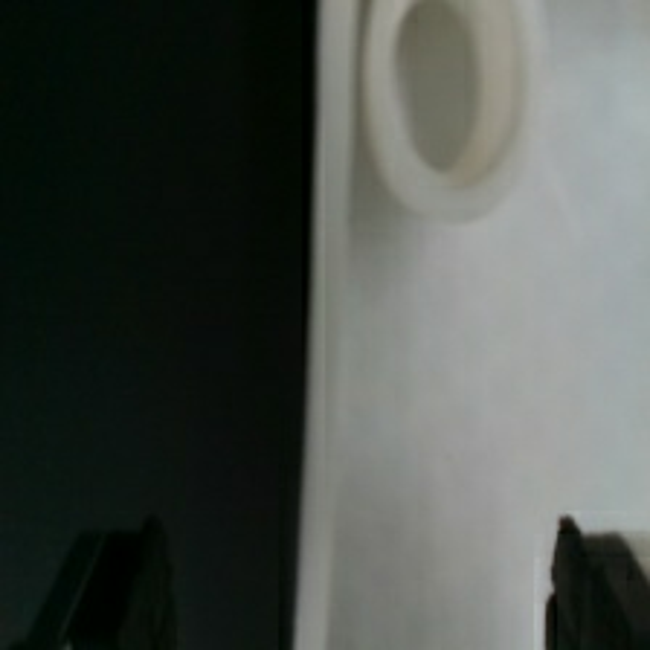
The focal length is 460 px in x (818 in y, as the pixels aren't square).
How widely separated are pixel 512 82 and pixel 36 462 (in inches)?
5.65

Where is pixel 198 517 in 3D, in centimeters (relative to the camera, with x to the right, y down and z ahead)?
(-3.8, 3.3, 13.4)

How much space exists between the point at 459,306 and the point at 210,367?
70mm

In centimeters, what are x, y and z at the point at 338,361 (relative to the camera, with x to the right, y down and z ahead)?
(0.2, 0.6, 12.6)

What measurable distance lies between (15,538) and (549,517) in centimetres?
15.5

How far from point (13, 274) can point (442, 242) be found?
119 mm

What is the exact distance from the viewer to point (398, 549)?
0.131 metres

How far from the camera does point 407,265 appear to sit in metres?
0.122

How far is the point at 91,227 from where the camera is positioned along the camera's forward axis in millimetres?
127

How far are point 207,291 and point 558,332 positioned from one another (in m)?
0.095

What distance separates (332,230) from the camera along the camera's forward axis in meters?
0.123

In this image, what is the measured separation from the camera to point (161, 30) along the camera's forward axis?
12.1 centimetres

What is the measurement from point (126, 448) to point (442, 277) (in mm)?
94

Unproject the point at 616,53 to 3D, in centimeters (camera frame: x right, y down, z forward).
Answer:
(7.3, -3.8, 11.6)

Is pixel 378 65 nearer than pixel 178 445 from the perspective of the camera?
Yes

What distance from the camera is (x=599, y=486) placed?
0.126m

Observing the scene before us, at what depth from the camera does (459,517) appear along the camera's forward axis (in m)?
0.130

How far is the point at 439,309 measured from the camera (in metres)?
0.123

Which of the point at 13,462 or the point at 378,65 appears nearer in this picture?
the point at 378,65

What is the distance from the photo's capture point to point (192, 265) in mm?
127
